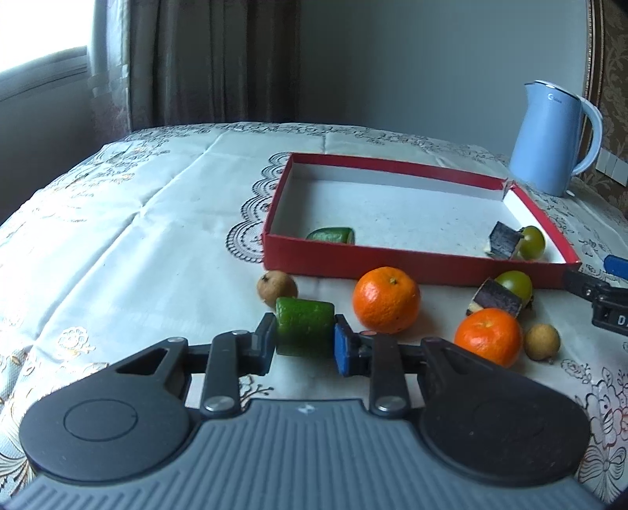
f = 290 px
The z-distance from the camera to the spot at x=328, y=120 is 125.7 centimetres.
The spot at x=325, y=385 has a depth from the camera of 14.9 centimetres.
Of the spot at x=313, y=236 and the spot at x=165, y=219, the camera is farther from the spot at x=165, y=219.
The distance from the camera to the spot at x=396, y=15 is 88.6 centimetres.
Of the spot at x=504, y=233 and the spot at x=345, y=336, the camera is farther from the spot at x=504, y=233.
